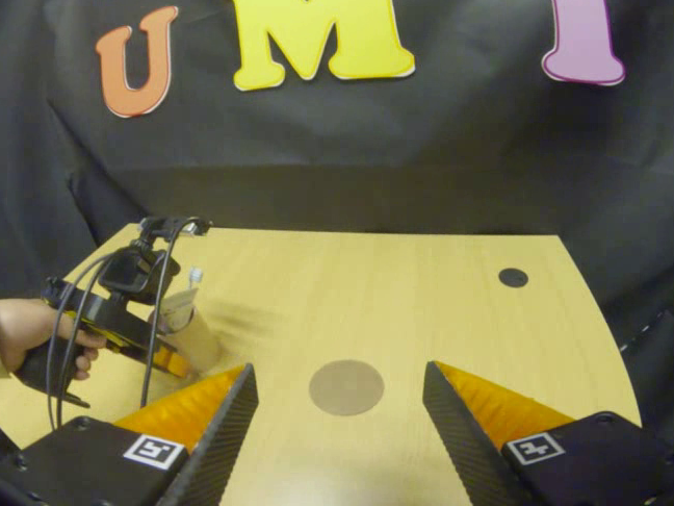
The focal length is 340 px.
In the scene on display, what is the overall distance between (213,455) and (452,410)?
8.8 centimetres

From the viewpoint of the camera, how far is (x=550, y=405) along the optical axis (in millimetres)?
292

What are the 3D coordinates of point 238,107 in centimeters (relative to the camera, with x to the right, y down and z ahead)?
(-20.5, -33.3, 60.2)

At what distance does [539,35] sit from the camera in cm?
33.4

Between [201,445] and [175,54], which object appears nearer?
[201,445]

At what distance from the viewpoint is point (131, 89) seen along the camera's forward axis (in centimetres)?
64.0

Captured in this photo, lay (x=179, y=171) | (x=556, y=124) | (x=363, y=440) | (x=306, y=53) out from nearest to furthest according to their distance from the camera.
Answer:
(x=363, y=440), (x=556, y=124), (x=306, y=53), (x=179, y=171)

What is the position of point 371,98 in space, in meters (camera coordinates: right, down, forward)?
(0.059, -0.298, 0.510)

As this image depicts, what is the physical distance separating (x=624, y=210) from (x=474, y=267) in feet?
1.121

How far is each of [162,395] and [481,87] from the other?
69.5 centimetres

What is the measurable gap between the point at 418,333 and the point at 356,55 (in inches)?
19.96

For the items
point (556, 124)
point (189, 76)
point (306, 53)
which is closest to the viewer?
point (556, 124)

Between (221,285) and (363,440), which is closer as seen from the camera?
(363,440)

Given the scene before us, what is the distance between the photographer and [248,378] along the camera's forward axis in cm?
14.3

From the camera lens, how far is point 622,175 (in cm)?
42.1

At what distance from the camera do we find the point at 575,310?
404 mm

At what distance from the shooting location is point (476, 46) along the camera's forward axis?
0.389 meters

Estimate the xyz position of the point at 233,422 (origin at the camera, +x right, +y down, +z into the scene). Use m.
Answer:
(-0.041, 0.077, 0.113)

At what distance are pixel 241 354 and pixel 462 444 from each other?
383mm

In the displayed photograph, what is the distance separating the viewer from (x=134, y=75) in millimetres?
617

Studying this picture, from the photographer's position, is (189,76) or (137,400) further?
(189,76)

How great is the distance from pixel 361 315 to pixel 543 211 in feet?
1.322

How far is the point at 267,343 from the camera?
0.442 metres
